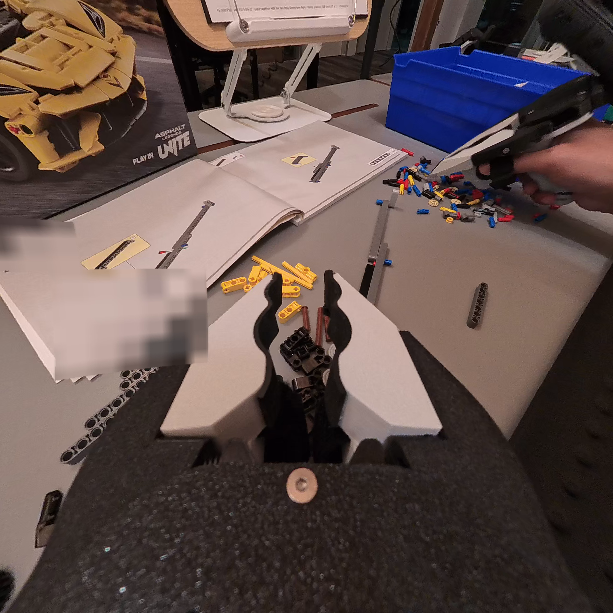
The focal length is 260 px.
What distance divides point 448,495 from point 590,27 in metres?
0.372

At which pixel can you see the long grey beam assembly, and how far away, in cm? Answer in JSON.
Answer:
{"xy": [378, 238], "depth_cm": 28.4}

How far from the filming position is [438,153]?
17.61 inches

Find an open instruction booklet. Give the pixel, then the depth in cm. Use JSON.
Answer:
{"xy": [232, 205], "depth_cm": 29.5}

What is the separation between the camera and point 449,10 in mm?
3504

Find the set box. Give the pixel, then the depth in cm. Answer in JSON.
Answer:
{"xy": [66, 99], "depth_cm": 25.5}

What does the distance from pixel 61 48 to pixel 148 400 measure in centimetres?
36.4

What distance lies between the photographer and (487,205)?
1.105 ft

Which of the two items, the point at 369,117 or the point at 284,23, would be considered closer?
the point at 284,23

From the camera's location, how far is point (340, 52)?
3996 mm

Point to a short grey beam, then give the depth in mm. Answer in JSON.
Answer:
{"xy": [477, 305], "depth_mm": 233}

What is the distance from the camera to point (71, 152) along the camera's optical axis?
27.5 centimetres

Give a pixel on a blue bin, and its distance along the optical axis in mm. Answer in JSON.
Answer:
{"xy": [464, 96], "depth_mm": 384}

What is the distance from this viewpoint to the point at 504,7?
4.128 meters

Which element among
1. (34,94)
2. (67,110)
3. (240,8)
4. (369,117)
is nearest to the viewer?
(34,94)

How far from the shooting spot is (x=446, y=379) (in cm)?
7.7

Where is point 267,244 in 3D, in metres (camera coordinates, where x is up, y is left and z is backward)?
(0.068, 0.043, -0.280)

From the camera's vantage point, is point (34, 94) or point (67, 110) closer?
point (34, 94)

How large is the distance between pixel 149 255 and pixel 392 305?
0.242 m

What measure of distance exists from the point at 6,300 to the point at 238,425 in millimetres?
283

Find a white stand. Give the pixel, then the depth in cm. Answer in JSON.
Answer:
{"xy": [265, 112], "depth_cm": 49.1}

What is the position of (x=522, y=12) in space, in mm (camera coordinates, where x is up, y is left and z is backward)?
(4790, -3524, -4196)

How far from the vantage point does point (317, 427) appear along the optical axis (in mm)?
168
